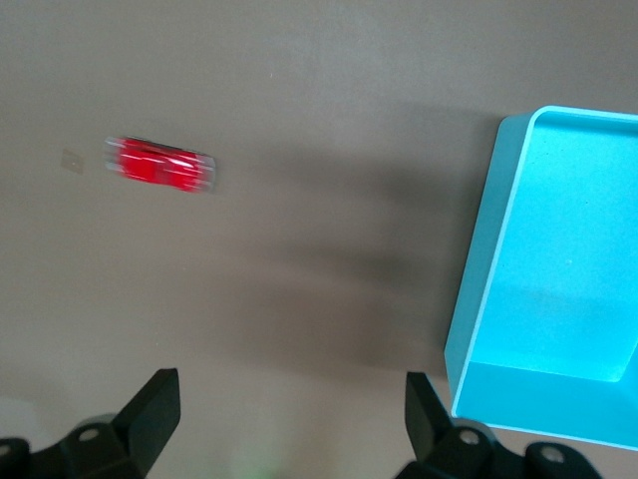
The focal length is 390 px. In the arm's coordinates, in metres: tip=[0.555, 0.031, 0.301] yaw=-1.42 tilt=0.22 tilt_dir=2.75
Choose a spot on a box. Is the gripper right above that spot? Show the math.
Box: pixel (558, 289)
Going straight down, the gripper lands at: (339, 214)
Gap right in the picture ~ 0.261 m
Gap up in the picture ~ -0.087 m
Picture right, in the arm's axes = (cos(yaw), sin(yaw)) = (cos(-1.42), sin(-1.42)) = (0.150, -0.989)
Picture up, in the arm's axes = (-sin(yaw), cos(yaw)) = (0.989, 0.150)
Move = gap right * picture right + gap up * picture up = 0.261 * (0.150, -0.989) + (-0.087) * (0.989, 0.150) = (-0.047, -0.271) m
Goal = tip + move = (0.555, 0.031) + (-0.047, -0.271) = (0.508, -0.240) m
Length of the move = sqrt((-0.047)**2 + (-0.271)**2) = 0.275 m
Lined up (within 0.02 m)? 0.275 >= 0.02, so no
